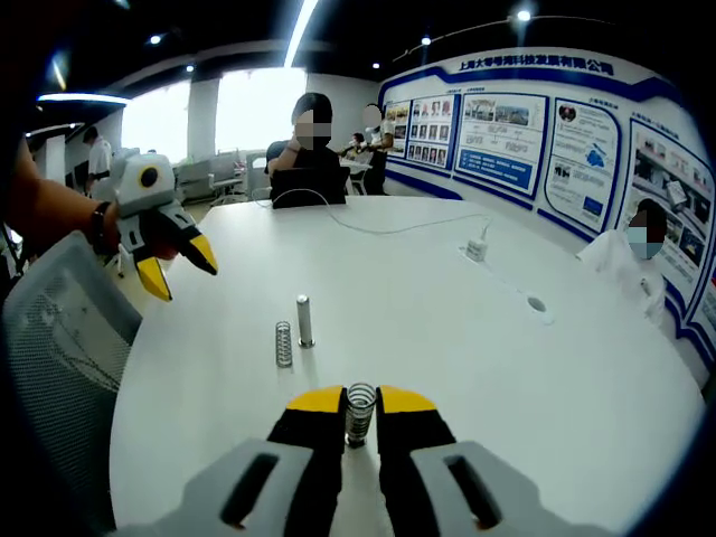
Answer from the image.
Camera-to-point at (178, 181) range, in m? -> 3.24
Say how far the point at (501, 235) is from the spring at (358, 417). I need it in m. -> 0.70
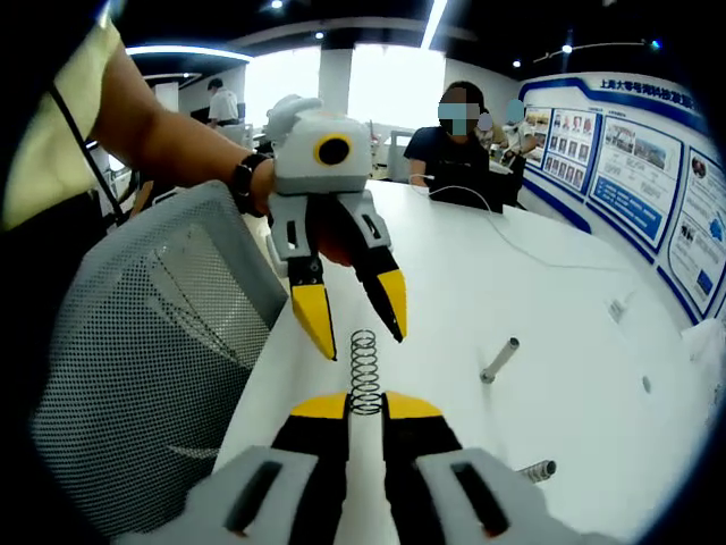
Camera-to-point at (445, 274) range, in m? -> 0.34
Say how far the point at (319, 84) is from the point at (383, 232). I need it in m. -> 4.96
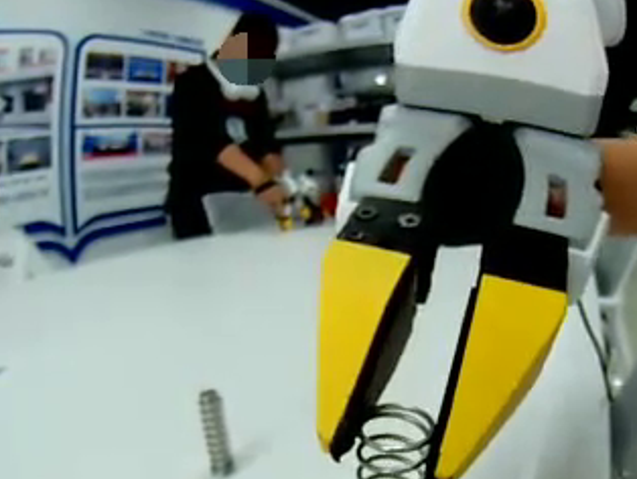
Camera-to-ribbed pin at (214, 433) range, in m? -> 0.24
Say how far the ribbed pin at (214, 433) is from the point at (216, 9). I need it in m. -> 3.14
